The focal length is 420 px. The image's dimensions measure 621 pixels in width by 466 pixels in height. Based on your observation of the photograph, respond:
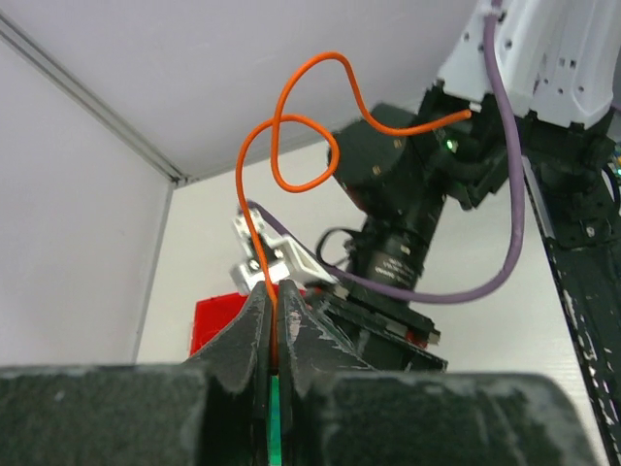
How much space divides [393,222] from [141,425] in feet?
0.986

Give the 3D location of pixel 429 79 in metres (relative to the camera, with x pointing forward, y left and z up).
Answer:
(0.809, -0.223, 0.291)

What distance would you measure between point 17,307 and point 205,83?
0.519 m

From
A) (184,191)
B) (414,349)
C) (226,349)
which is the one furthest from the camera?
(184,191)

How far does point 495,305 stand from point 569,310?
0.259ft

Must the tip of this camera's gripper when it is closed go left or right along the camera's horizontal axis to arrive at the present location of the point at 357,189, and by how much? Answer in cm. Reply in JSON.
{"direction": "right", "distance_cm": 4.4}

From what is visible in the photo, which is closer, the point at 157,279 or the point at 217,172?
the point at 157,279

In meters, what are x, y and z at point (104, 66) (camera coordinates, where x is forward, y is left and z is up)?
(0.774, 0.396, 0.319)

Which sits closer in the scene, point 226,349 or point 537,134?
point 226,349

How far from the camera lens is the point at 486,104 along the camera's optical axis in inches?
12.60

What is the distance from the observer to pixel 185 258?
0.850 m

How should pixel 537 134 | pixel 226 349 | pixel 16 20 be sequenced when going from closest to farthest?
pixel 226 349 < pixel 537 134 < pixel 16 20

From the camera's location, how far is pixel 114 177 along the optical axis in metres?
0.869

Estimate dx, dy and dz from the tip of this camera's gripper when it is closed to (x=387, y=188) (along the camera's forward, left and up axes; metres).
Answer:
(0.140, -0.064, 0.049)

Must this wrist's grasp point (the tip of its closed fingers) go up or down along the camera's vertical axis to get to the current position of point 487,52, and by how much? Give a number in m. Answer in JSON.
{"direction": "up", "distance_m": 0.150}

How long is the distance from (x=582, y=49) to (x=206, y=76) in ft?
2.011

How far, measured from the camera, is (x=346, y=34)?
0.730m

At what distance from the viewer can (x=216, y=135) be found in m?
0.929

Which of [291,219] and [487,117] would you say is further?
[291,219]

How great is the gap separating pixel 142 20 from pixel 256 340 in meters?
0.778

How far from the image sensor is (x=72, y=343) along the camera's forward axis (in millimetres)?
698

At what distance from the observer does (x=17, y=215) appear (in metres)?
0.658

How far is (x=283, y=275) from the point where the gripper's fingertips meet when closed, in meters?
0.150

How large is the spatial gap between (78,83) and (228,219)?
0.404 metres

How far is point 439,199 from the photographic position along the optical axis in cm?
34.0

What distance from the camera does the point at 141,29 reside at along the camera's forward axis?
715mm

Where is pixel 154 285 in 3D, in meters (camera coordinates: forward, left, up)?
(0.853, 0.326, -0.111)
